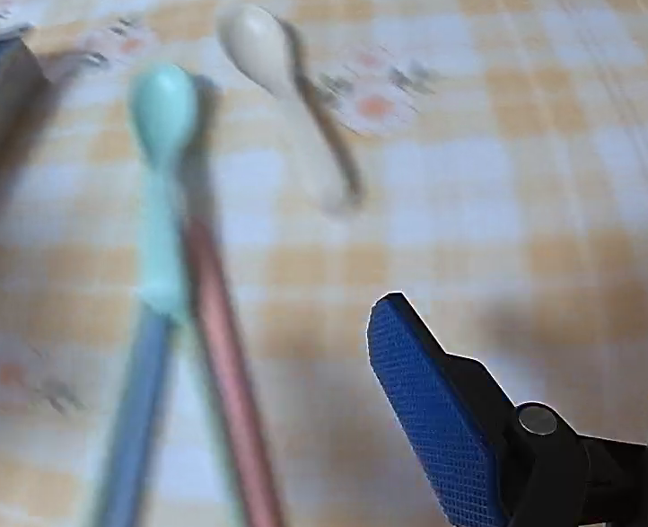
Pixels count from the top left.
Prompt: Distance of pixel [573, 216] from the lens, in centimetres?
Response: Pixel [573, 216] sits about 22.3 centimetres away.

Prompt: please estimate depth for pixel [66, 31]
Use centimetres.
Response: It's roughly 35.5 centimetres from the lens.

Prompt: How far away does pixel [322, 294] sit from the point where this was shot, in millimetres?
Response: Approximately 218 millimetres.

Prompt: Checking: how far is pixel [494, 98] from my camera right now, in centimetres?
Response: Close to 26.5 centimetres.

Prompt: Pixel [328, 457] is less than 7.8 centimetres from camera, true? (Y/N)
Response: N

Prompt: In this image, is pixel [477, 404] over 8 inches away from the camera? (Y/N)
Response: N

